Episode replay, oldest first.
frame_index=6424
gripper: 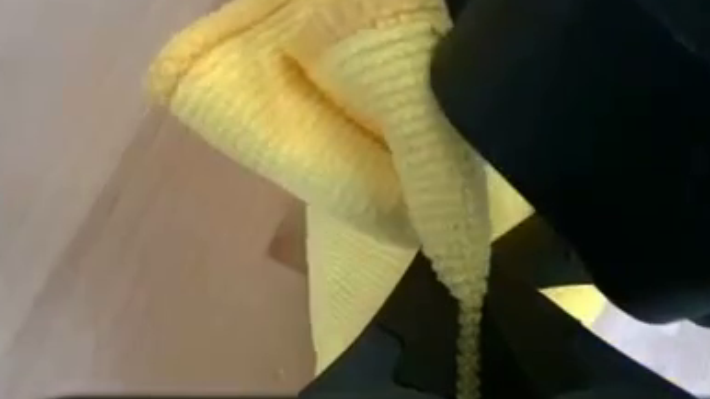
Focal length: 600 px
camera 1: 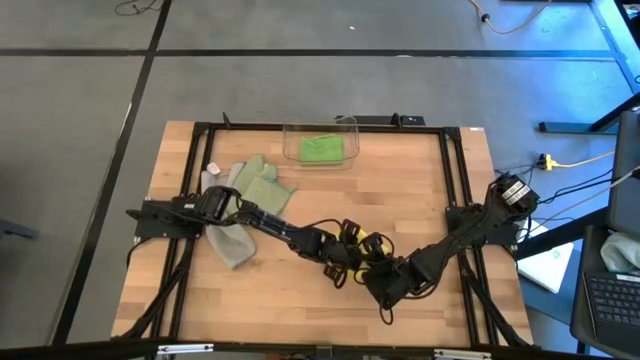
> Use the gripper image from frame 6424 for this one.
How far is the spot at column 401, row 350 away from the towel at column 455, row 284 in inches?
Roughly 0.8 inches.
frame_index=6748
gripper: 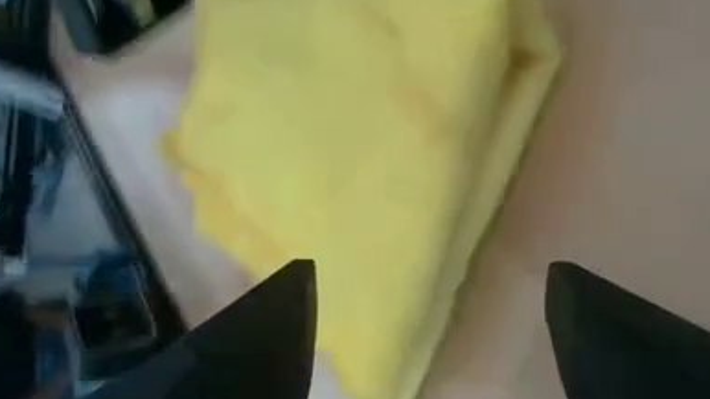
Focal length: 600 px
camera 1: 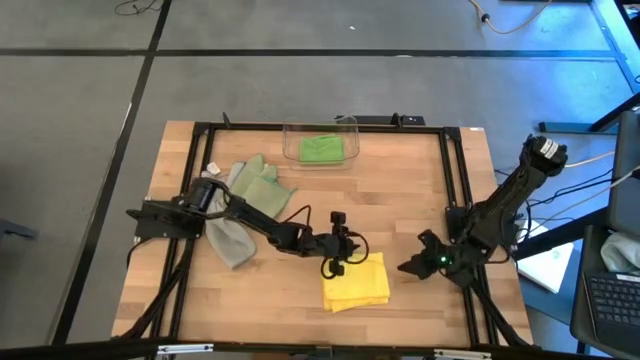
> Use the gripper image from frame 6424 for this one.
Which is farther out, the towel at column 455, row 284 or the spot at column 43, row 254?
It would be the spot at column 43, row 254.
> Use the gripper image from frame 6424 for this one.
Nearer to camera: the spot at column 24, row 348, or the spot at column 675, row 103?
The nearer one is the spot at column 675, row 103.
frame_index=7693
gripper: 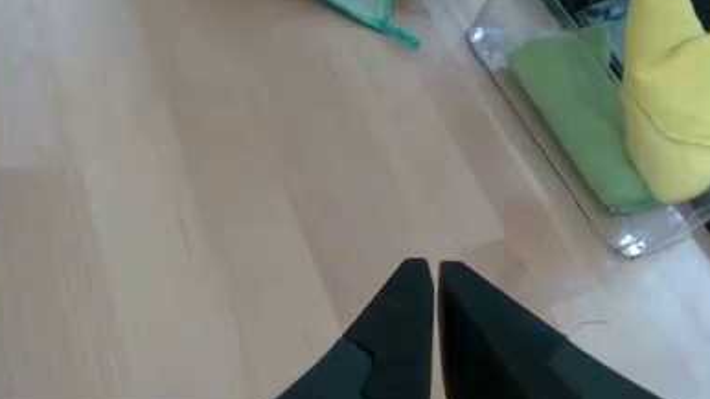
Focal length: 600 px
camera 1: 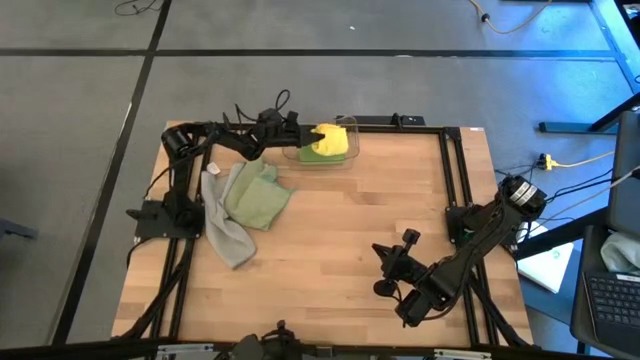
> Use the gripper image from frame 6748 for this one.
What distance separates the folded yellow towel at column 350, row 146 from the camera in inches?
The camera is 7.6 inches from the folded yellow towel at column 350, row 146.
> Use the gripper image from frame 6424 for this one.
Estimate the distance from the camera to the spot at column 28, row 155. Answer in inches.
5.4 inches, roughly.
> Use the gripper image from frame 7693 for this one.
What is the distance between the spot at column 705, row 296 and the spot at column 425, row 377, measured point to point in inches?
Straight line: 18.3 inches.
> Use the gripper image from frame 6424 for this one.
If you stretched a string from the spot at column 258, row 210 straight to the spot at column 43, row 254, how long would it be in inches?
The distance is about 2.2 inches.
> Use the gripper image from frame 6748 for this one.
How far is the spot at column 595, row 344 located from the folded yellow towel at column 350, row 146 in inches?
About 4.7 inches, straight-line.
